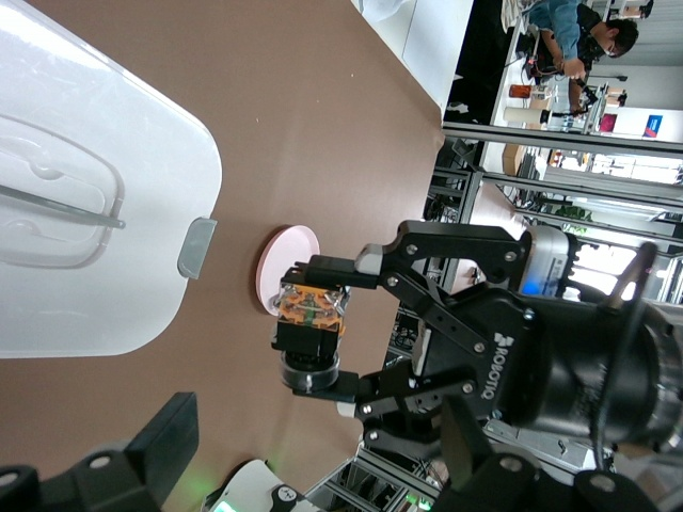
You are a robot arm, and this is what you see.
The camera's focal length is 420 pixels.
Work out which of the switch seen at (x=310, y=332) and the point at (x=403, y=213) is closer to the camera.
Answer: The switch seen at (x=310, y=332)
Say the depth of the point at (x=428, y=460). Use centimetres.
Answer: Roughly 24.4 centimetres
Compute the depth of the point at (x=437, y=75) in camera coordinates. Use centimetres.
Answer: Roughly 121.3 centimetres
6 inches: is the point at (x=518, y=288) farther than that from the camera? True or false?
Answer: True
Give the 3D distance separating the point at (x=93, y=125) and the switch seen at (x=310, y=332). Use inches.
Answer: Roughly 9.3 inches
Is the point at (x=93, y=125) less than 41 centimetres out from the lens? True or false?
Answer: True
